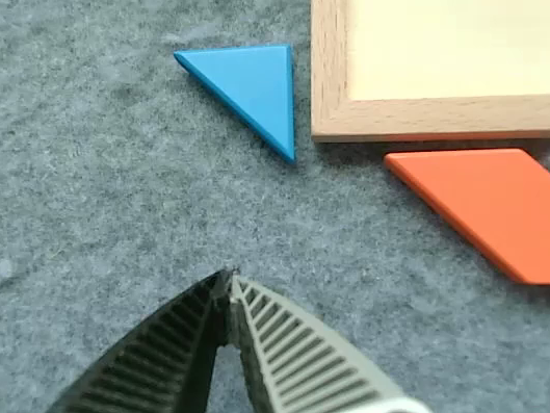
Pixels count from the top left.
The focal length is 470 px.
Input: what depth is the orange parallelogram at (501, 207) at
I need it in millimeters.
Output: 123 mm
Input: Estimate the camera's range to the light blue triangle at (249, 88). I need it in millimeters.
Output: 133 mm
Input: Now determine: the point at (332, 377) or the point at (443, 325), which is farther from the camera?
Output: the point at (443, 325)
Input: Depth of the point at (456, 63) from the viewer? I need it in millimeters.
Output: 134 mm
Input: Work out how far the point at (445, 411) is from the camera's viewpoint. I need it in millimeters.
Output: 127 mm
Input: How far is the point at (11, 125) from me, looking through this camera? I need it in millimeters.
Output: 149 mm
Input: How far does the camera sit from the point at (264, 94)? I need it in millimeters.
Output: 132 mm
